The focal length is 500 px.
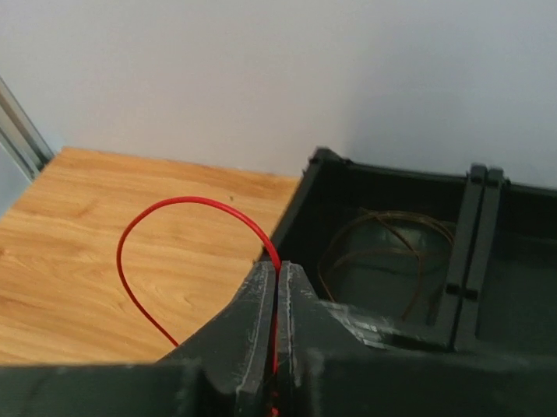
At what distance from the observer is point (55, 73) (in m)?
0.496

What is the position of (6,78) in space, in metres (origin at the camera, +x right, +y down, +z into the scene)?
(-0.289, -0.138, 0.531)

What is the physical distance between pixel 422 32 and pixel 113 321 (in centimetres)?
31.7

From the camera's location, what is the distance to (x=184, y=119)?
18.74 inches

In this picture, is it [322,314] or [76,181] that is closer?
[322,314]

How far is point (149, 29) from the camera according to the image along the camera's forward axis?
0.409 meters

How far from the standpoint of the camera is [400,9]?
1.052 ft

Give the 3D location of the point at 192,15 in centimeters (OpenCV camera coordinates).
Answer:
(-6.5, -14.6, 38.3)

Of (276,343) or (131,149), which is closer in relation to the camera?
(276,343)

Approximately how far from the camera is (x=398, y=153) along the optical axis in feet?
1.344

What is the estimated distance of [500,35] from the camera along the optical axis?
0.309 meters

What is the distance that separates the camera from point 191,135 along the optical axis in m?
0.490

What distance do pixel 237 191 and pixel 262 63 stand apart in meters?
0.133

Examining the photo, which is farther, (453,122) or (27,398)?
(453,122)

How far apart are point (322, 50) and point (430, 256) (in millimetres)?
175

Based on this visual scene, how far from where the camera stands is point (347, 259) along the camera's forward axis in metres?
0.400

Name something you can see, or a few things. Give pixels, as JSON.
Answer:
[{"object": "red cable", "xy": [194, 200]}, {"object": "brownish wire coil", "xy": [380, 248]}]

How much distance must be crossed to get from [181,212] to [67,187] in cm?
15.1
